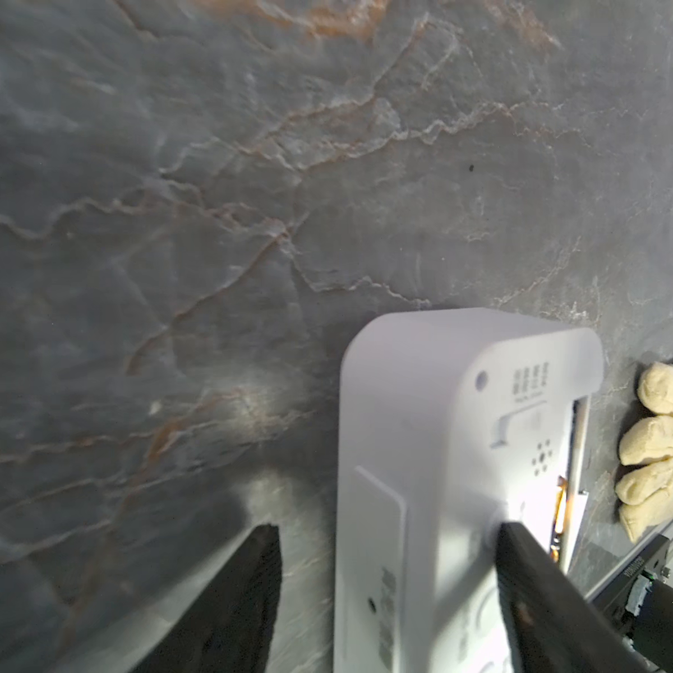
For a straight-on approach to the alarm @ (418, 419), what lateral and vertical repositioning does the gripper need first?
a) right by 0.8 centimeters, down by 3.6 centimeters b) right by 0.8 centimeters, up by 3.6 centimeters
b)
